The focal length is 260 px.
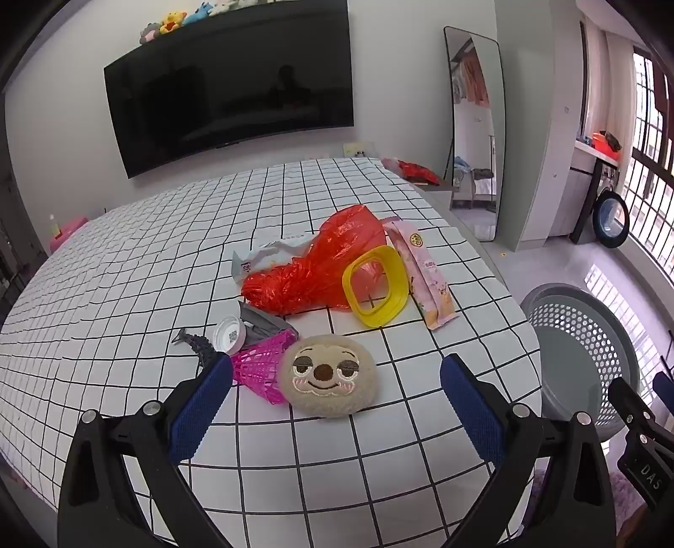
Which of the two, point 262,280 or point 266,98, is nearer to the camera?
point 262,280

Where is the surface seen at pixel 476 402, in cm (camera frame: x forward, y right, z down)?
(7.4, 4.9, 4.2)

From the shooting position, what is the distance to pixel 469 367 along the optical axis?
0.675ft

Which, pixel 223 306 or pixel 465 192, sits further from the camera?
pixel 465 192

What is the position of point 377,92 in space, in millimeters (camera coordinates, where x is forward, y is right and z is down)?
(1142, 226, -1060)

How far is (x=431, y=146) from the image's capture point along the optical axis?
1.395 m

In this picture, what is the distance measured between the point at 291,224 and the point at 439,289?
26.1cm

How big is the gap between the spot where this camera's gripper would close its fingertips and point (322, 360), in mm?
54

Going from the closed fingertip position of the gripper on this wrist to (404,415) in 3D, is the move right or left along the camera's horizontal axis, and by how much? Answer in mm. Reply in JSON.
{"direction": "right", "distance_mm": 54}

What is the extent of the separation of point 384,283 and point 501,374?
0.163 metres

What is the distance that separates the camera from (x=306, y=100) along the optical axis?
1.103 meters

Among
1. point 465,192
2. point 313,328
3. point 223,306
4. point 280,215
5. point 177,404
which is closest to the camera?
point 177,404

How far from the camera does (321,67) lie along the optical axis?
983mm

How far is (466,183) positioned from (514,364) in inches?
60.53

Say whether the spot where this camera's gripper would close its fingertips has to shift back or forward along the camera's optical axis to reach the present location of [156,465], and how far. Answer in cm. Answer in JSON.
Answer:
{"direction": "back", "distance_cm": 9.1}

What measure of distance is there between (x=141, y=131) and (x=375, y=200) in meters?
1.472

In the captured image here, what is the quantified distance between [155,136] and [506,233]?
7.791 feet

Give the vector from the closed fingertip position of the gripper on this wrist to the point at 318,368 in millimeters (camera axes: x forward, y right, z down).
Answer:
(44, -13, 26)

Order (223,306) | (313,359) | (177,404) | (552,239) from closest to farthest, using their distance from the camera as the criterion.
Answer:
(177,404), (313,359), (223,306), (552,239)

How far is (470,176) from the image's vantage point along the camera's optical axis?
1.377m

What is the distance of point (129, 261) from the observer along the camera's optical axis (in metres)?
0.375

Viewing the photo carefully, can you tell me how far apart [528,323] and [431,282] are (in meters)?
0.133

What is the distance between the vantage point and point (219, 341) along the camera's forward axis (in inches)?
9.40

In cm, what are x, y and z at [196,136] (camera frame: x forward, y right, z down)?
(109.6, -77.1, -80.1)

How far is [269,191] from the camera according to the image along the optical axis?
52.3 centimetres

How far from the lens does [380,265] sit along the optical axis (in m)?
0.265

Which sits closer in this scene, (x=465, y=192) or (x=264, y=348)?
(x=264, y=348)
